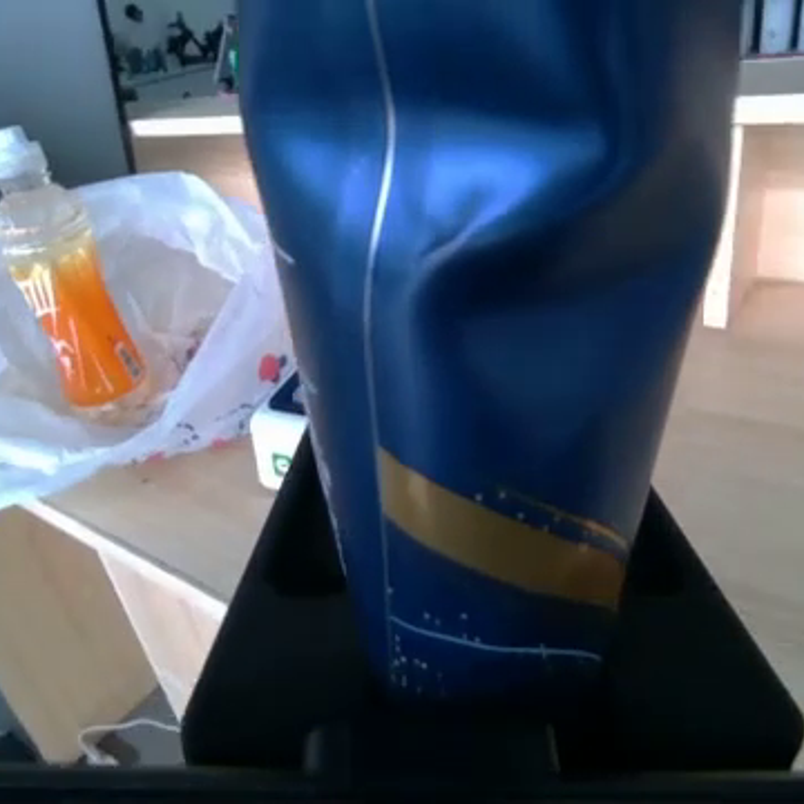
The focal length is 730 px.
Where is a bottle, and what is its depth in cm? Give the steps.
Pixel: (39, 226)
Endpoints: (21, 292), (98, 261)
Size in the image = sqrt((98 - 21)^2 + (292 - 261)^2) = 83 px
True size: about 6.2 cm
Depth = focal length * true size / size in the image = 730 * 6.2 / 83 = 54.5 cm
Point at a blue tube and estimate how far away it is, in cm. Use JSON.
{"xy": [461, 405], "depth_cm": 5.4}
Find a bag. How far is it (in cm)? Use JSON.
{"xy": [1, 443], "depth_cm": 49.4}
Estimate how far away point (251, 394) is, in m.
0.55
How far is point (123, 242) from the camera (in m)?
0.64
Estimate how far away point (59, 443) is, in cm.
52.6
